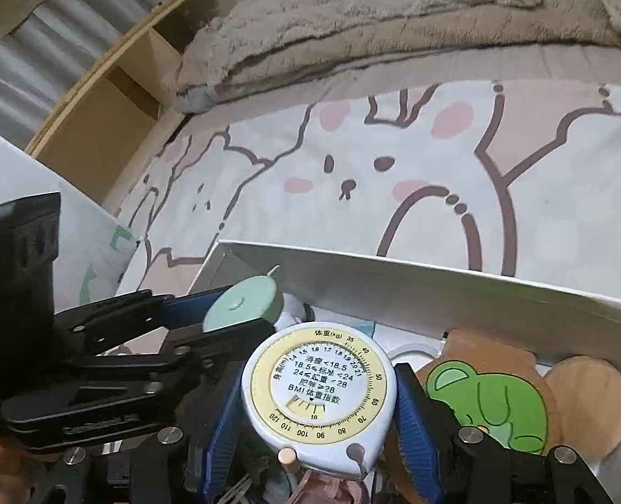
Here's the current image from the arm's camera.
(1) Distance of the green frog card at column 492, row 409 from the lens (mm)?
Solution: 142 millimeters
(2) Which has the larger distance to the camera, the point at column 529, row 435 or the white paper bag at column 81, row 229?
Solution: the white paper bag at column 81, row 229
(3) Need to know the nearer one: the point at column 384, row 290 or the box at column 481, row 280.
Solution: the box at column 481, row 280
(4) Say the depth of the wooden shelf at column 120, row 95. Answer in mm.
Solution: 892 millimeters
